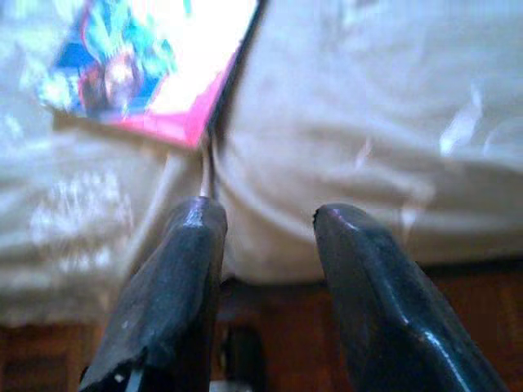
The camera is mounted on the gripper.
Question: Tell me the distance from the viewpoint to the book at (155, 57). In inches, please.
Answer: 10.8 inches.

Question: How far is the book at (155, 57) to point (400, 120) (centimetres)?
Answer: The distance is about 21.0 centimetres.

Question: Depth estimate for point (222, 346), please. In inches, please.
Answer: Around 26.7 inches.

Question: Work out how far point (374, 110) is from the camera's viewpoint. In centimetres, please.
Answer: About 26.4 centimetres from the camera.

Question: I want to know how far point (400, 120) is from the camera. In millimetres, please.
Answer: The depth is 261 millimetres.

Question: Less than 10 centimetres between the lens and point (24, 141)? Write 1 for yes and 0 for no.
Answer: 0

